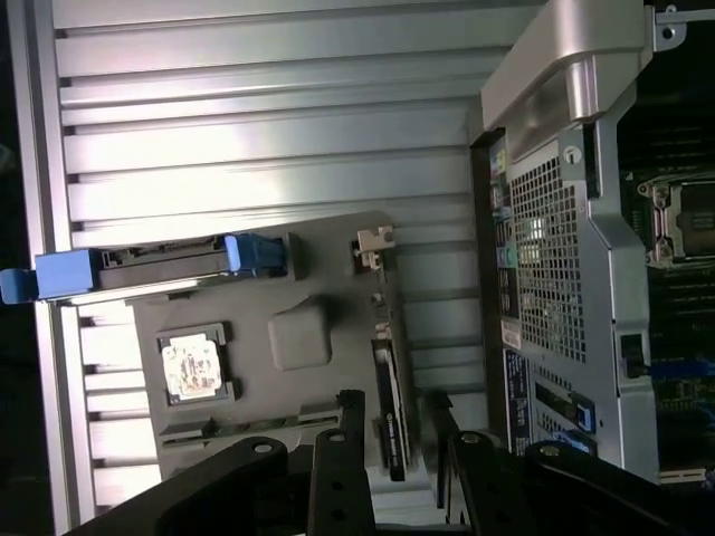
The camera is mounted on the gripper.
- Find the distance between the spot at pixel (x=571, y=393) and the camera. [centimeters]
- Looks like 24.0 centimeters.
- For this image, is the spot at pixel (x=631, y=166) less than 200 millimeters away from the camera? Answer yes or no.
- No
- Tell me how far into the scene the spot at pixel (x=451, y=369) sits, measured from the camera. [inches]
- That's 14.4 inches.
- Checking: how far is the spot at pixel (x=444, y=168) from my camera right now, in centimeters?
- It's about 36.2 centimeters away.
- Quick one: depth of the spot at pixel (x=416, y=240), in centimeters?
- That's 36.3 centimeters.
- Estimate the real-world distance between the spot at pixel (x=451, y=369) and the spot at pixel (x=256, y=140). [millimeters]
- About 249 millimeters, straight-line.
